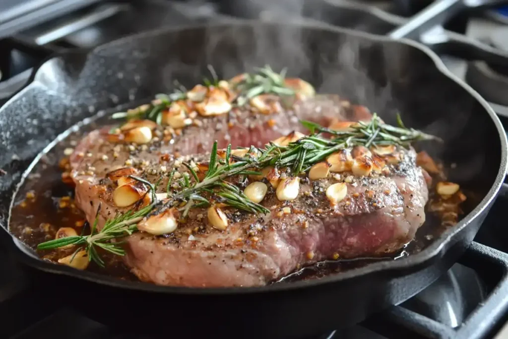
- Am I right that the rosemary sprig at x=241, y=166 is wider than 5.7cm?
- no
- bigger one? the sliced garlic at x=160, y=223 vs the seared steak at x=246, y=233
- the seared steak
